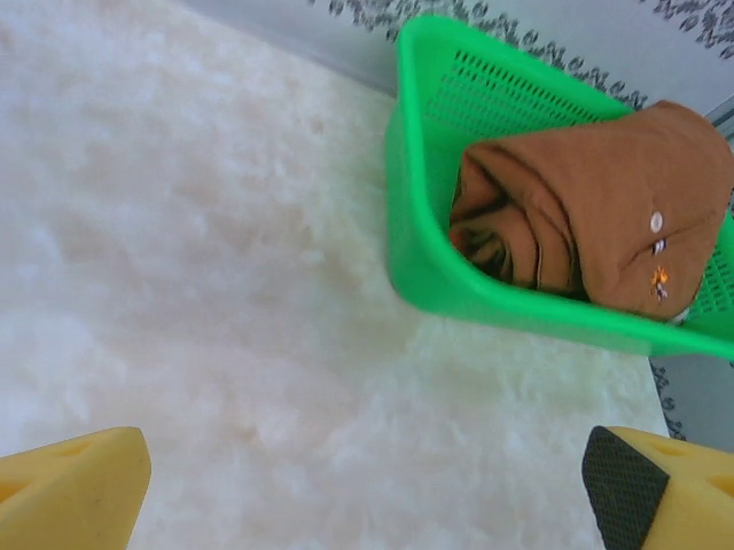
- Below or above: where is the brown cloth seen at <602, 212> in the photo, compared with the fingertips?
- Above
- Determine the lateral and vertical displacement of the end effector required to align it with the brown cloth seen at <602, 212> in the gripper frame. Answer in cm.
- 16.5 centimetres right, 2.1 centimetres down
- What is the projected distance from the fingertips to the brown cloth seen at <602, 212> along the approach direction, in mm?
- 233 millimetres
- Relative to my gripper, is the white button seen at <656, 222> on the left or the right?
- Right
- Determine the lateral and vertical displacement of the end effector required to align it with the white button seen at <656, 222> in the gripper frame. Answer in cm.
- 23.0 centimetres right, 4.1 centimetres down
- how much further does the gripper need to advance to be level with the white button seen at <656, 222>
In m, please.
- 0.269 metres
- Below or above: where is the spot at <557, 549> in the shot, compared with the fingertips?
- Below
